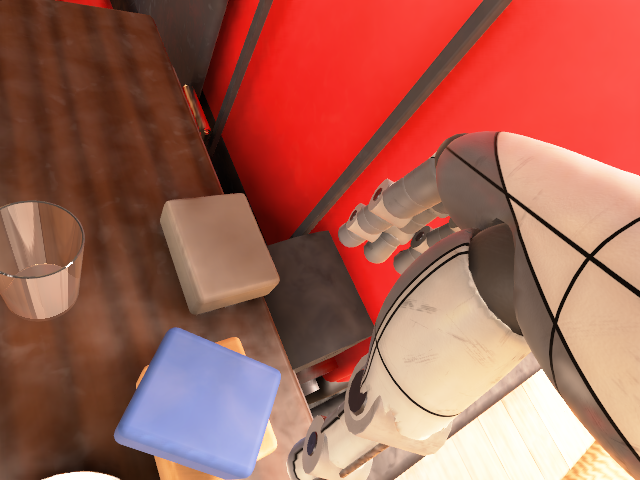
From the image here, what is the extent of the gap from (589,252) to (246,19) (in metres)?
0.821

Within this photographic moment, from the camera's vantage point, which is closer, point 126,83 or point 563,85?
point 563,85

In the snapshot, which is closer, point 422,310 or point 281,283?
point 422,310

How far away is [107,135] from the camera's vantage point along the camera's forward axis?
54.5 centimetres

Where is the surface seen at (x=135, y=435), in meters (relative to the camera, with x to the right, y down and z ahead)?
(-0.134, 0.142, 0.288)

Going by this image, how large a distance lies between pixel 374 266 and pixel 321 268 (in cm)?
8.3

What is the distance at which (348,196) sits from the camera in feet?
1.956

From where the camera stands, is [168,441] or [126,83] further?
[126,83]

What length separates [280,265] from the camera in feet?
1.930

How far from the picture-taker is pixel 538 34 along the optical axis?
354mm

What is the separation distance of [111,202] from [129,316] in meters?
0.153

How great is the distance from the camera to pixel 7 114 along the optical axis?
0.495 m

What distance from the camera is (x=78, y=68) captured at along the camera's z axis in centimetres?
57.7

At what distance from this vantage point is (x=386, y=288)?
0.563 metres

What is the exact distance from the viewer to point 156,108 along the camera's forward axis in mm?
607

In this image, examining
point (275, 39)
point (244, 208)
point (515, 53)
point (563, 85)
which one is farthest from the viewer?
point (275, 39)

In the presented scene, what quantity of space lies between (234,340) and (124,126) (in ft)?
1.181

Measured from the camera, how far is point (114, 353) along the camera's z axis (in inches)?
16.58

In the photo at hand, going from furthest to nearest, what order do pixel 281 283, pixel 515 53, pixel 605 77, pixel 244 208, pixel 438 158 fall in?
1. pixel 281 283
2. pixel 244 208
3. pixel 515 53
4. pixel 605 77
5. pixel 438 158

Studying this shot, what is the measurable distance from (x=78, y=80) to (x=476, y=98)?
0.538m

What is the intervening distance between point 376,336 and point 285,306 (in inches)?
18.68

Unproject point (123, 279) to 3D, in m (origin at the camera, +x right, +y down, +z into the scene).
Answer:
(-0.229, 0.046, 0.462)

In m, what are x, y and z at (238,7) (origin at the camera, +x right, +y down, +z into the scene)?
(-0.157, -0.447, 0.762)
